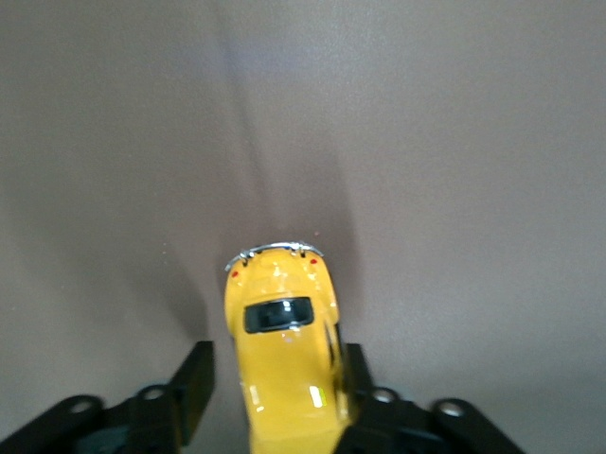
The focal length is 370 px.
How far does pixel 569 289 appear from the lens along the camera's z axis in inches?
6.65

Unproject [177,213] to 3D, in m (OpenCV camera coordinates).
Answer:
(-0.055, -0.007, 0.159)

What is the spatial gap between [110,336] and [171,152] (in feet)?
0.290

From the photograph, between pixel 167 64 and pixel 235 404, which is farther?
pixel 235 404

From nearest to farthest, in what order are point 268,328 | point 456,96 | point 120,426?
point 120,426 < point 268,328 < point 456,96

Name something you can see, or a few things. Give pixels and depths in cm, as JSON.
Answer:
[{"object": "yellow beetle car", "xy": [284, 356], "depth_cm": 13.4}]

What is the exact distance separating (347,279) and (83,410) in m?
0.107

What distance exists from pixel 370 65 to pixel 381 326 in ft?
0.377

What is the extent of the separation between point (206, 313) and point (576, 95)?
7.40 inches

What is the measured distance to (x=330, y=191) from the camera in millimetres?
159

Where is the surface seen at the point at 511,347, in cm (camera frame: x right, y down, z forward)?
(9.8, 5.7, 17.2)

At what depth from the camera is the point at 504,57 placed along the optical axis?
15.3cm

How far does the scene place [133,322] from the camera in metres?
0.166

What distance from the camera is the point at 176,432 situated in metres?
0.102

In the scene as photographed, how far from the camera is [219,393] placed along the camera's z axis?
17.2 centimetres

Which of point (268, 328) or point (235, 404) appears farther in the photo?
point (235, 404)

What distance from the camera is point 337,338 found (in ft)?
0.480

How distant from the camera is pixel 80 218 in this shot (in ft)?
0.519
